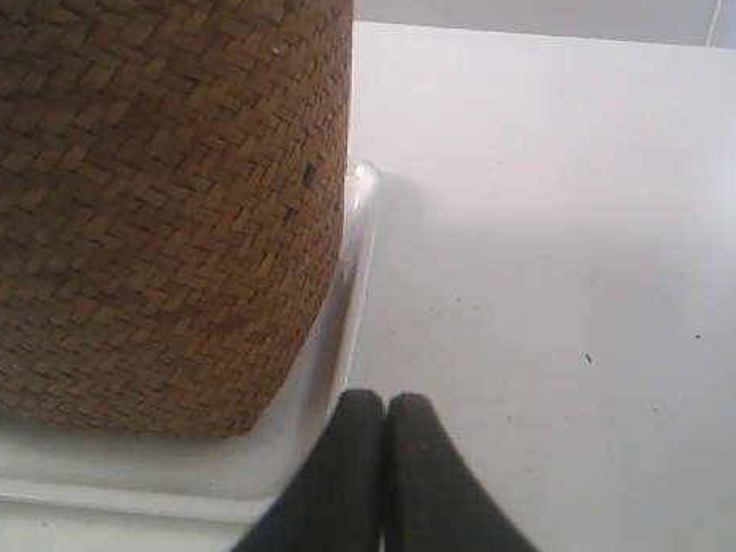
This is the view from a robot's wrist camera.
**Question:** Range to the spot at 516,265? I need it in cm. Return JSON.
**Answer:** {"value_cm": 40.5}

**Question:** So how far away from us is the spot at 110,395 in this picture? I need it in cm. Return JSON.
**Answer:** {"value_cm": 28.4}

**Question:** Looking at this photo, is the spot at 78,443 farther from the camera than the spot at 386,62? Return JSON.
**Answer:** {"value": false}

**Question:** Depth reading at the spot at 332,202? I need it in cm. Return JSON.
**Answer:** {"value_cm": 32.3}

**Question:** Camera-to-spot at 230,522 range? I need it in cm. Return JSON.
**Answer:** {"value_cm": 28.5}

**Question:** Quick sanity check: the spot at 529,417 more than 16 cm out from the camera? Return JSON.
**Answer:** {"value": true}

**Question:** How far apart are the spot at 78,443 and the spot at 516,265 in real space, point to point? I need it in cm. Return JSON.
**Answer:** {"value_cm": 22.2}

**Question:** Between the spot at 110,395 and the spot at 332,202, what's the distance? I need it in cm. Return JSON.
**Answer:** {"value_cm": 11.3}

